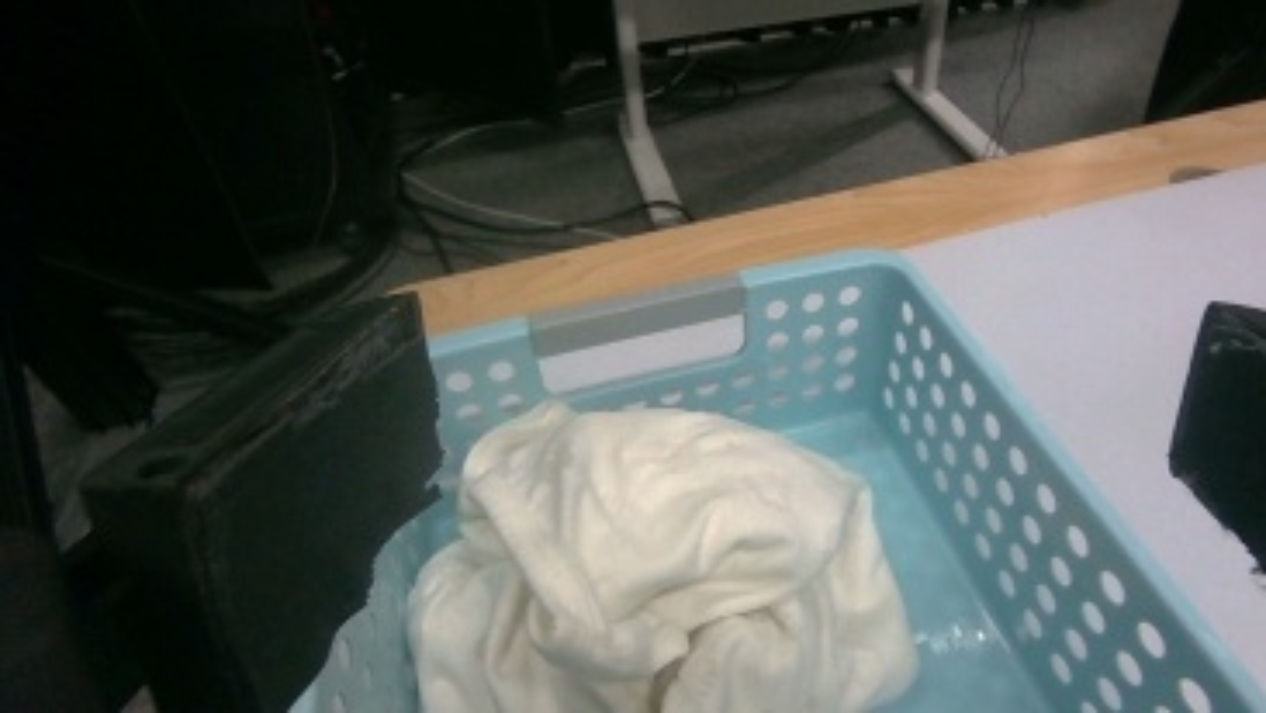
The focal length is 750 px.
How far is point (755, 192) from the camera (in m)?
1.638
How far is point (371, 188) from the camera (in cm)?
144.3
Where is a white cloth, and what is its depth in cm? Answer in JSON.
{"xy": [665, 579], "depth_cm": 20.7}
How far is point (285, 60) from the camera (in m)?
1.211
